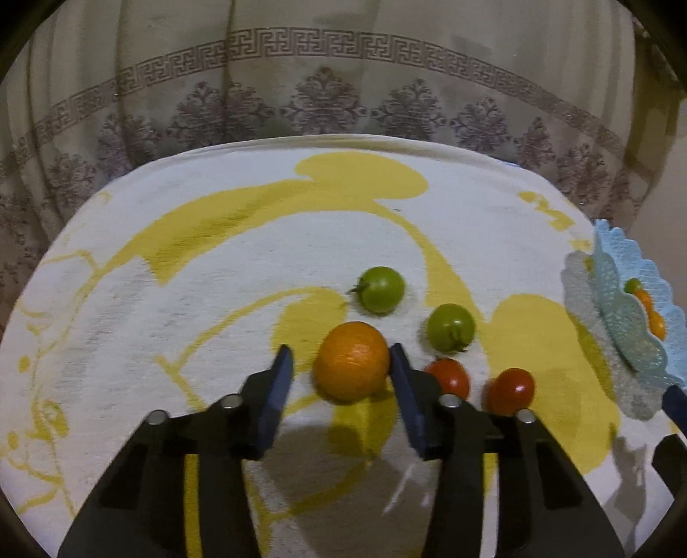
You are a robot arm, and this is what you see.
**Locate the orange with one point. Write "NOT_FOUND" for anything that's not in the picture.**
<351, 362>

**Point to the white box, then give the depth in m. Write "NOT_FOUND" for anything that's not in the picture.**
NOT_FOUND

